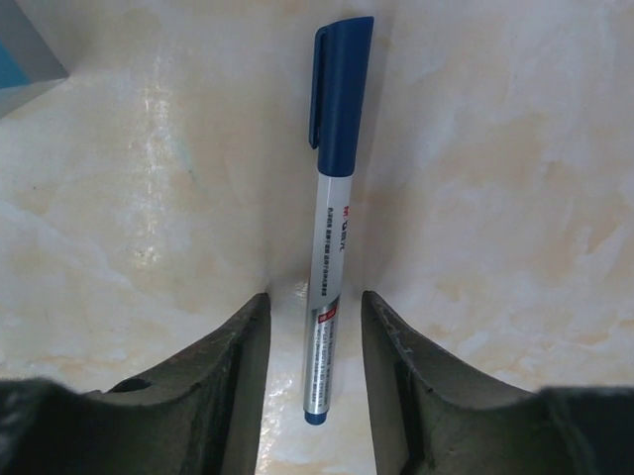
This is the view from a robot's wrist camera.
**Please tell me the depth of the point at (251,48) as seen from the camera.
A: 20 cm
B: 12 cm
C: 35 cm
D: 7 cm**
B

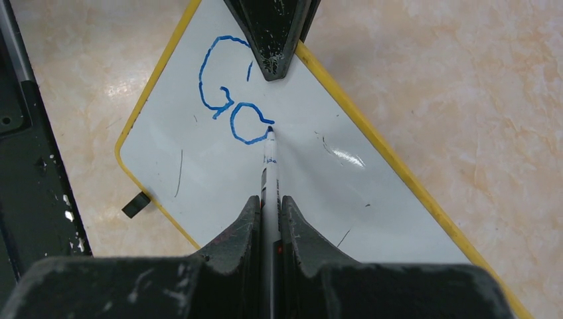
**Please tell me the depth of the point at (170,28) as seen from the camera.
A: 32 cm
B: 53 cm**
A

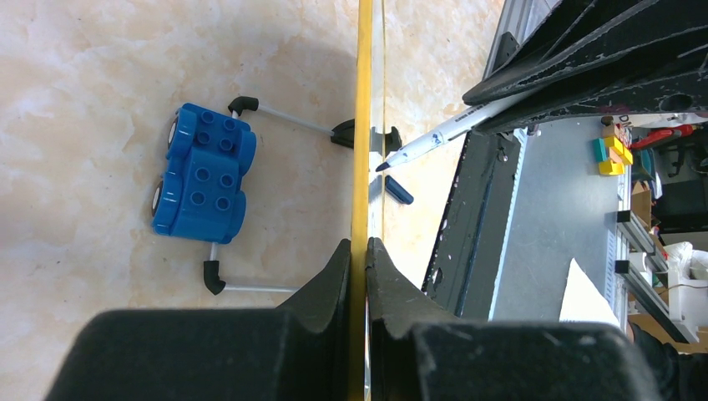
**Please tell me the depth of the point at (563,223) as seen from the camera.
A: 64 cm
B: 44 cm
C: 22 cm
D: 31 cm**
A

